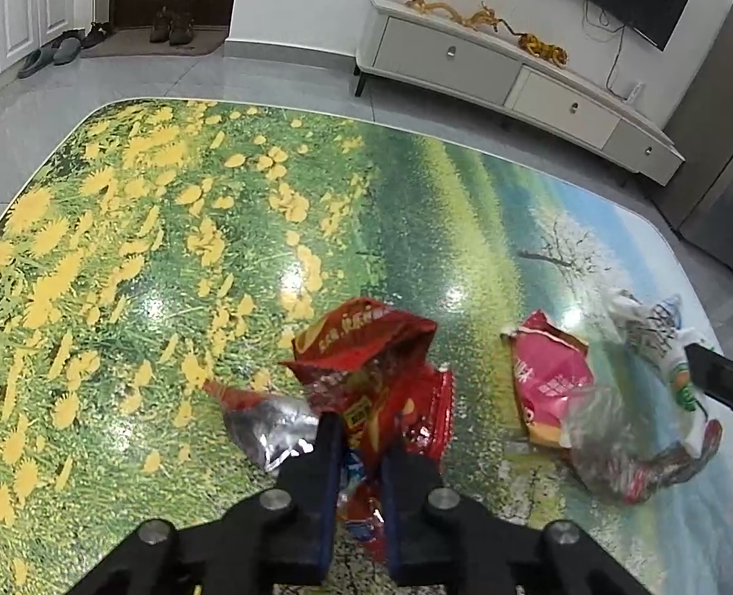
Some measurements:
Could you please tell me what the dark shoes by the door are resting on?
The dark shoes are resting on a mat in front of the door.
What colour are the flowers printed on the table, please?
The printed flowers are yellow.
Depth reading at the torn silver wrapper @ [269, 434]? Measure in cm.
12.4 centimetres
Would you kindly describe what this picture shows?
A gripper is over a glossy table printed with a flowery meadow, where several crumpled wrappers lie, with a low cabinet and some shoes in the background.
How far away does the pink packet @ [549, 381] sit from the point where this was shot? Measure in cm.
16.7 centimetres
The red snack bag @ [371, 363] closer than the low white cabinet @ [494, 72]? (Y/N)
Y
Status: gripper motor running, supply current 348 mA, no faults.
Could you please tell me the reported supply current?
348 mA
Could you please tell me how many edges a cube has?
Twelve edges
